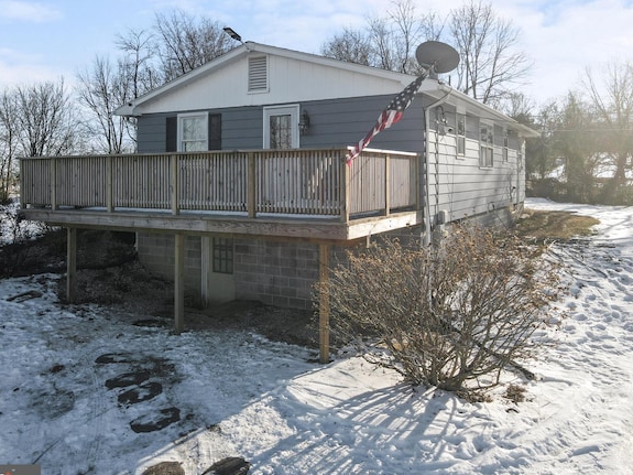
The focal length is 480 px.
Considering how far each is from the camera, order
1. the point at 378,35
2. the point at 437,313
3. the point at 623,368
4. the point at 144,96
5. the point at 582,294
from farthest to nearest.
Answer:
the point at 378,35 → the point at 144,96 → the point at 582,294 → the point at 623,368 → the point at 437,313

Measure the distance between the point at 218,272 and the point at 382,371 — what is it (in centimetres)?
536

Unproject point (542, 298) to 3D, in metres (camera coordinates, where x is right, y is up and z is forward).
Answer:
(2.82, -0.75, 6.12)

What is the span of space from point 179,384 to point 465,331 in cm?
374

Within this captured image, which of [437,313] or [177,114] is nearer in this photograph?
[437,313]

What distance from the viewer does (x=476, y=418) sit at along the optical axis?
559 centimetres

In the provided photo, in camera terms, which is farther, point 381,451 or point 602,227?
point 602,227

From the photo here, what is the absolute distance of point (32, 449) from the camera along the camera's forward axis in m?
5.04

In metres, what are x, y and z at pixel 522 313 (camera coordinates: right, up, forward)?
(2.53, -0.93, 6.03)

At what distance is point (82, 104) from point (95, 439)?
2234 centimetres

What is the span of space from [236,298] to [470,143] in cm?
694

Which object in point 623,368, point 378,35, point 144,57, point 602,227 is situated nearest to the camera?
point 623,368

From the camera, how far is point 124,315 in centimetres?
973

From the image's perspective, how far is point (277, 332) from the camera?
8.74m

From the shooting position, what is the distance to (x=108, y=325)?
29.6 ft

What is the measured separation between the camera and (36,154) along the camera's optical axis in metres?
18.8

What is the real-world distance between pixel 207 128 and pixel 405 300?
284 inches

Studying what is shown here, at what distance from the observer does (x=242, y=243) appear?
10600 mm

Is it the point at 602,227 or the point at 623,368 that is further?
the point at 602,227

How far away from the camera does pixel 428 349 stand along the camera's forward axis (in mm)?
6029

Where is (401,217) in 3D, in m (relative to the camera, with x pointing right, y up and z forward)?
(1.46, 0.34, 8.37)

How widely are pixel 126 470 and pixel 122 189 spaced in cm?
547

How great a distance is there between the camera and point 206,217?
7872 millimetres
